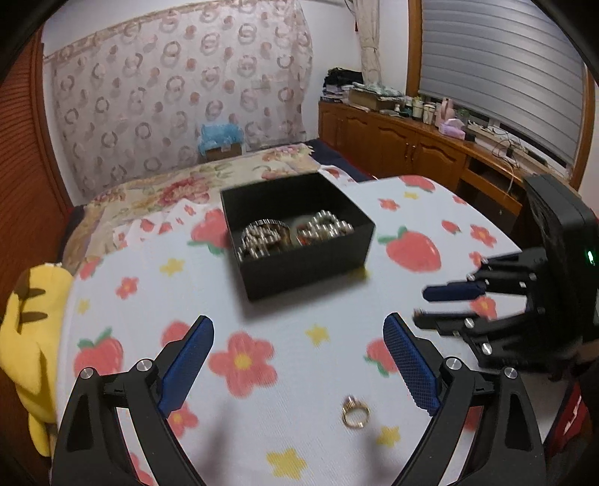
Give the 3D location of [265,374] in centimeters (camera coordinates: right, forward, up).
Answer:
(-2.7, 16.2, -9.4)

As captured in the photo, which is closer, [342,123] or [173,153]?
[173,153]

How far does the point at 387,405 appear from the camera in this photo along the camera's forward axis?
139 millimetres

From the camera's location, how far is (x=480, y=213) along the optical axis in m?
0.34

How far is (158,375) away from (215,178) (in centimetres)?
114.9

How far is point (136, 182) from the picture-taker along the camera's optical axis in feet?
3.34

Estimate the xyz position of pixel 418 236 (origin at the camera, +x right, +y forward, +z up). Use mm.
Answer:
(162, 283, 25)

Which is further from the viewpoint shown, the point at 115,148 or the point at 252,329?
the point at 115,148

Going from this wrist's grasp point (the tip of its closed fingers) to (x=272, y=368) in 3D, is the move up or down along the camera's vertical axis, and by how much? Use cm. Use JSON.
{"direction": "down", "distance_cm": 5.5}

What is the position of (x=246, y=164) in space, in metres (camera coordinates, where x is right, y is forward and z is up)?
(-0.284, 1.161, 0.487)

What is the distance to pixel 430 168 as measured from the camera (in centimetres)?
118.5

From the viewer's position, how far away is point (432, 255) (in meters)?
0.26

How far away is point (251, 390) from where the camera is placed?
0.496ft

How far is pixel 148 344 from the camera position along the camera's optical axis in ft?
0.56

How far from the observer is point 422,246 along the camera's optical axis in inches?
10.60

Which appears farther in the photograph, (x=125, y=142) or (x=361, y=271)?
(x=125, y=142)

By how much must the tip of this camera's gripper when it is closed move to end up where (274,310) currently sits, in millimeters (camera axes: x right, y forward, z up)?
(-22, 75, -16)

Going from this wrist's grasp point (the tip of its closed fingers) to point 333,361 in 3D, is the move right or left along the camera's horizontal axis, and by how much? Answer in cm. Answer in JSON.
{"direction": "right", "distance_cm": 2.7}

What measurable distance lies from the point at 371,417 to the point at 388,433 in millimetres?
20

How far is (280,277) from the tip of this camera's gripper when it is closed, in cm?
7.4

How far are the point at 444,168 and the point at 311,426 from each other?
142.4 cm

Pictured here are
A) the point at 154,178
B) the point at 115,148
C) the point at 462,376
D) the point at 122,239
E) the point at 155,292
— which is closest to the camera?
the point at 462,376

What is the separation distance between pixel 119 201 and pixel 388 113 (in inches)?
71.47

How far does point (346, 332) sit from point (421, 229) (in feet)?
0.65

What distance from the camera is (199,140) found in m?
1.68

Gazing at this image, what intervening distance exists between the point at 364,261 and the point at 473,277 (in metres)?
0.12

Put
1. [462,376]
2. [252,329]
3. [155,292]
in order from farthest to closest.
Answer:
1. [155,292]
2. [252,329]
3. [462,376]
